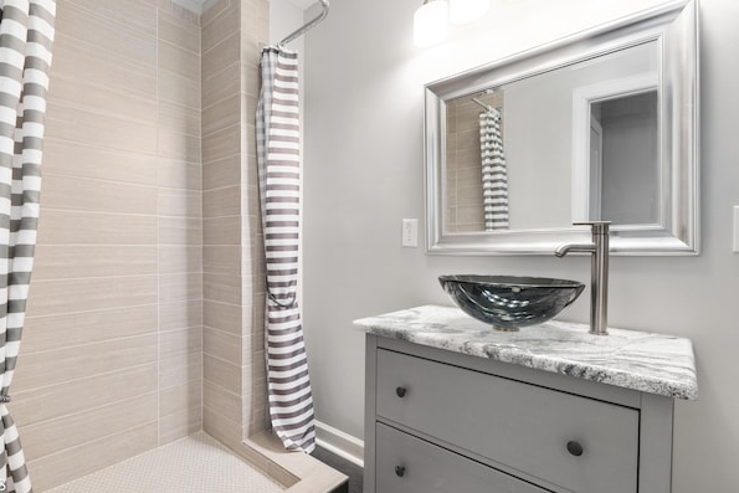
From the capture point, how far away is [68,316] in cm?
152

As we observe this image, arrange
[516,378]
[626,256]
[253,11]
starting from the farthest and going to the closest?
[253,11] → [626,256] → [516,378]

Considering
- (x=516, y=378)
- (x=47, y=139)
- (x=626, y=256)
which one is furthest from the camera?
(x=47, y=139)

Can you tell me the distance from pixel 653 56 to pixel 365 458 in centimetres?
144

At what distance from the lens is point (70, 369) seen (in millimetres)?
1532

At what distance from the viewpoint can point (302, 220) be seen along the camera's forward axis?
2.00 meters

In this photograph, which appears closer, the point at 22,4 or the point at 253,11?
the point at 22,4

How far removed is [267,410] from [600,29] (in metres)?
2.01

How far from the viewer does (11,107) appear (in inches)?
38.7

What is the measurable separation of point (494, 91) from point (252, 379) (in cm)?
162

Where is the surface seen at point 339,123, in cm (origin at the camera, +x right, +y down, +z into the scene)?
(-15, -61, 181)

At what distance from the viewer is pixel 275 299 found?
67.2 inches

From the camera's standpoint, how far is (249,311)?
1.73 metres

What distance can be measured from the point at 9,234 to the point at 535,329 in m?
1.49

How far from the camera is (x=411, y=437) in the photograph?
3.44 ft

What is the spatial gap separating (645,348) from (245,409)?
5.18 feet

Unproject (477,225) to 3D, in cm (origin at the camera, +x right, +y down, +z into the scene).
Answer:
(40, -8, 139)

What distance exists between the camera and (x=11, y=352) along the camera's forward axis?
39.5 inches

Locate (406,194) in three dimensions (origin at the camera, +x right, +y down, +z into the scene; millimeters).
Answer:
(159, -225, 1595)

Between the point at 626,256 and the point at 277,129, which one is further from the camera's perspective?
the point at 277,129

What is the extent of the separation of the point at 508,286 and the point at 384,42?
1260mm

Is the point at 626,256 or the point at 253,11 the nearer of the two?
the point at 626,256

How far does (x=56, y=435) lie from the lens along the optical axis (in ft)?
4.93
